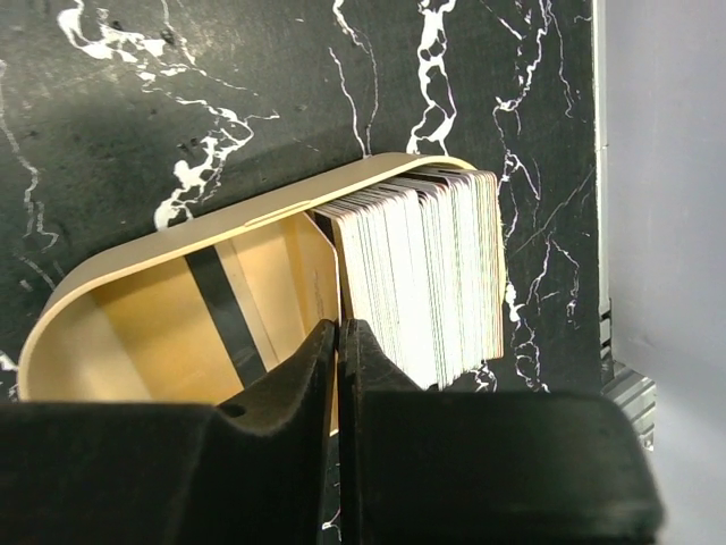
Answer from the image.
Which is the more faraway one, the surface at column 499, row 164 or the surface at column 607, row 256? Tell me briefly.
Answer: It's the surface at column 607, row 256.
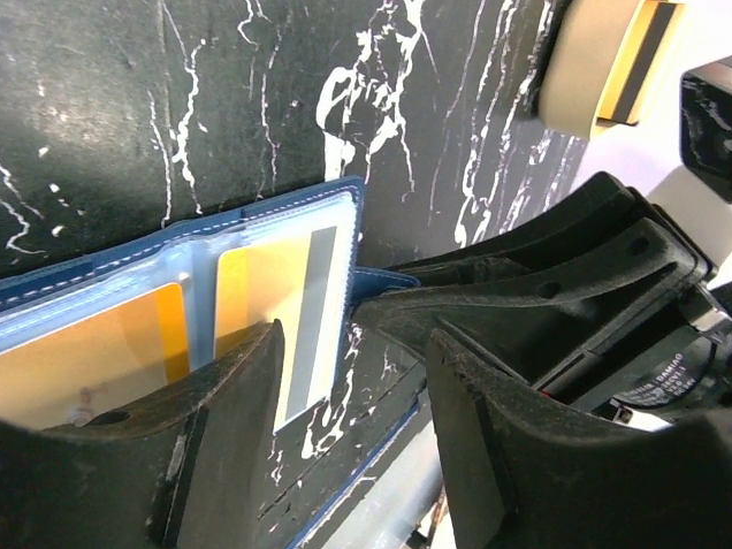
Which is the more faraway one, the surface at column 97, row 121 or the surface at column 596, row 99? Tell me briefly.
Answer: It's the surface at column 596, row 99.
